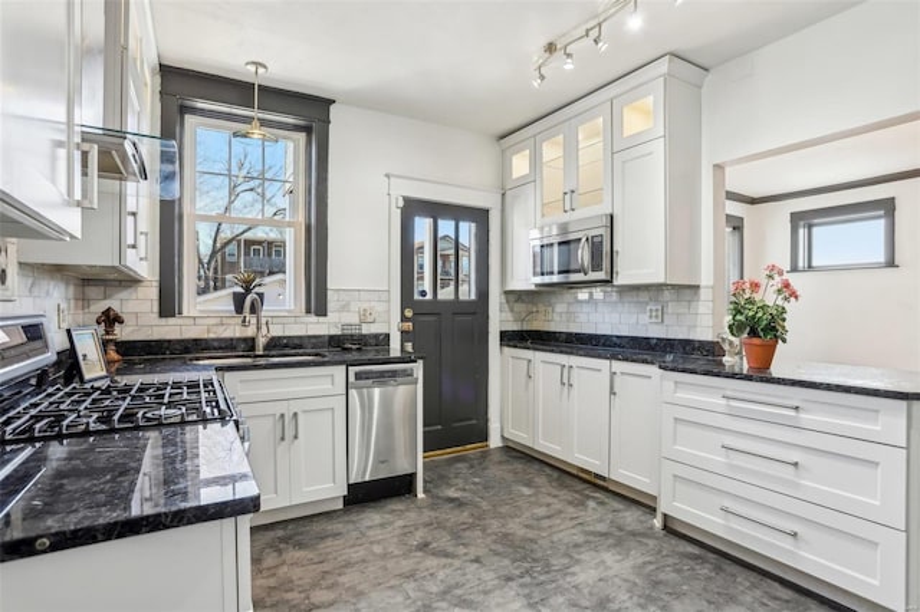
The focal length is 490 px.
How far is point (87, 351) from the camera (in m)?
2.033
